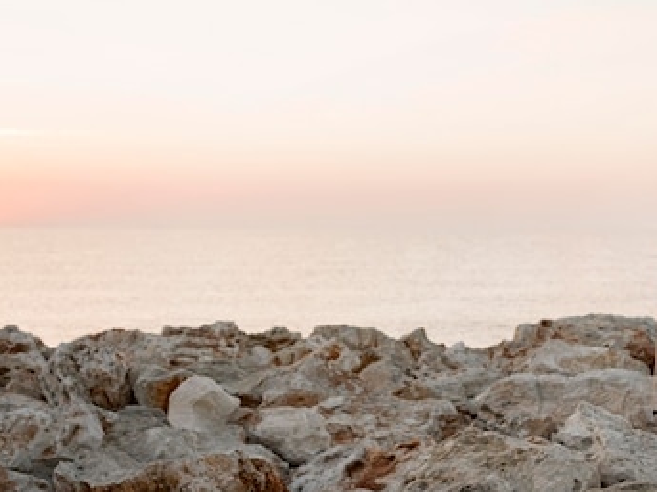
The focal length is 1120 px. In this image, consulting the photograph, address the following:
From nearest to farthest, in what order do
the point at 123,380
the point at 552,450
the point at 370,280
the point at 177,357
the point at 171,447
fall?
1. the point at 552,450
2. the point at 171,447
3. the point at 123,380
4. the point at 177,357
5. the point at 370,280

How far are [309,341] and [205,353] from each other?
1.07m

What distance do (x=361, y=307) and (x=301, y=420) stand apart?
175 ft

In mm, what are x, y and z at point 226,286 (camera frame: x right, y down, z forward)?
(-6588, 2636, 73866)

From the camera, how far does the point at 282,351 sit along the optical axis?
11.4 meters

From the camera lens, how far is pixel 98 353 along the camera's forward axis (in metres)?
8.99

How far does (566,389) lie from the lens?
780cm

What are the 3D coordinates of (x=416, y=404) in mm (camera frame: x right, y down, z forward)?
(647, 1170, 8213)

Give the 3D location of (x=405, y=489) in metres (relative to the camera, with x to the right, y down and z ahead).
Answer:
(0.38, 1.21, 5.56)

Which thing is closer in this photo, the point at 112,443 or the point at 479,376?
the point at 112,443

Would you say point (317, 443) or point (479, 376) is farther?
point (479, 376)

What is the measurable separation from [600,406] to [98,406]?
12.3ft

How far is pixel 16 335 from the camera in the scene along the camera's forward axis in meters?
9.30

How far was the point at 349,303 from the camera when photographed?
61762mm

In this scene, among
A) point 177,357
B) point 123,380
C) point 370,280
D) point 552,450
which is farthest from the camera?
point 370,280

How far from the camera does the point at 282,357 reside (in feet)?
36.6

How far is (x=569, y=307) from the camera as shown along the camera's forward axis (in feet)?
196

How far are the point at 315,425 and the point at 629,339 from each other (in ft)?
14.7

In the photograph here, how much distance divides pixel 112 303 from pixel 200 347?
2037 inches

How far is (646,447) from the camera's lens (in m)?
6.13

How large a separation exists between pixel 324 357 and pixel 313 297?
55310 millimetres

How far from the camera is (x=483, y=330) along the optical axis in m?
49.7
